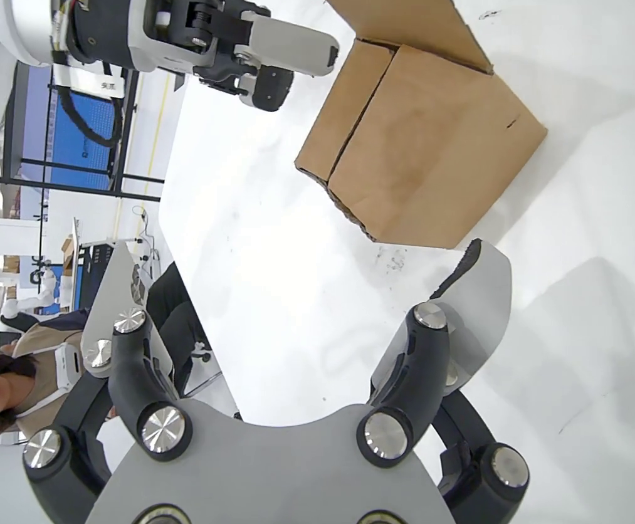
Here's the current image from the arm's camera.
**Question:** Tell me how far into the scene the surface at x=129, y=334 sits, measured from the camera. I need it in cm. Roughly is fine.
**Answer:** Roughly 8 centimetres.

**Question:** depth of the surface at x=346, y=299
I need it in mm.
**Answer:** About 260 millimetres from the camera.

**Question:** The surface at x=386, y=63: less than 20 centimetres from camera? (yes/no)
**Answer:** Yes

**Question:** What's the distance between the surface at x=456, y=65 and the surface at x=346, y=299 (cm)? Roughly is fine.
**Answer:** Just about 19 centimetres.

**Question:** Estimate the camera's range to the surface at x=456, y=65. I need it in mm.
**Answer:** Approximately 114 millimetres.

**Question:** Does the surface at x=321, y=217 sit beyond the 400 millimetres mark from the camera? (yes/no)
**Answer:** No

